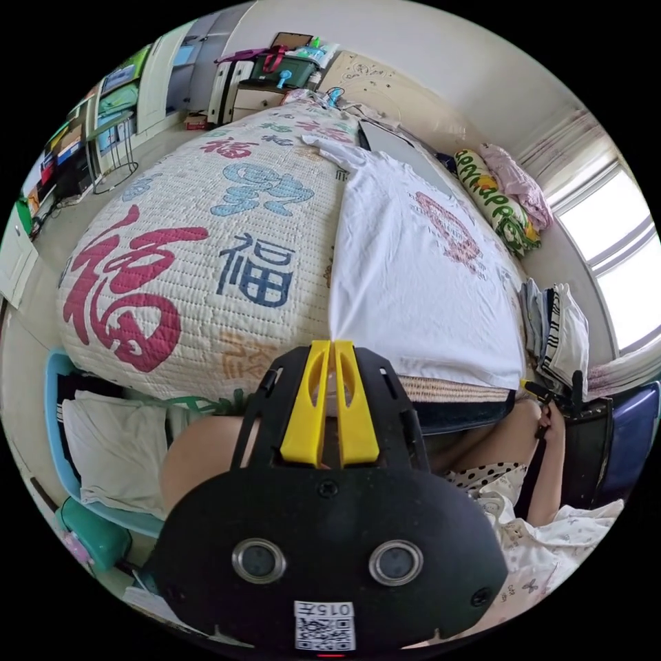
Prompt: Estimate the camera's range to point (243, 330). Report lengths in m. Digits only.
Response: 0.20

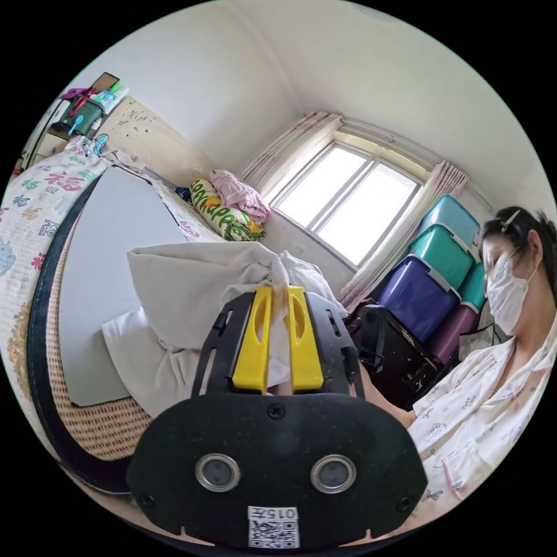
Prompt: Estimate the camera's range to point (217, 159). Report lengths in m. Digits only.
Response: 2.10

